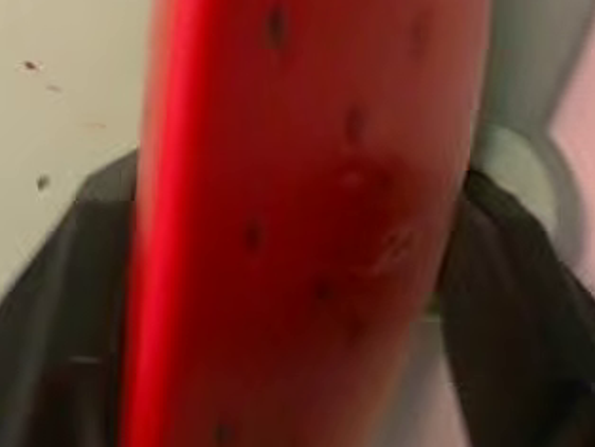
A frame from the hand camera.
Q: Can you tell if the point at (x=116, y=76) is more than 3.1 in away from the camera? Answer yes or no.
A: Yes.
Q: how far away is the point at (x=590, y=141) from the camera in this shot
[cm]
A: Approx. 13.2 cm.
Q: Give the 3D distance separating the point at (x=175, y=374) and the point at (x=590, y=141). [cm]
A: Approx. 9.0 cm.
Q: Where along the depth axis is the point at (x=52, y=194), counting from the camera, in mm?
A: Approx. 136 mm.
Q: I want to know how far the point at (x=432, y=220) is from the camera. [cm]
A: Approx. 10.5 cm.
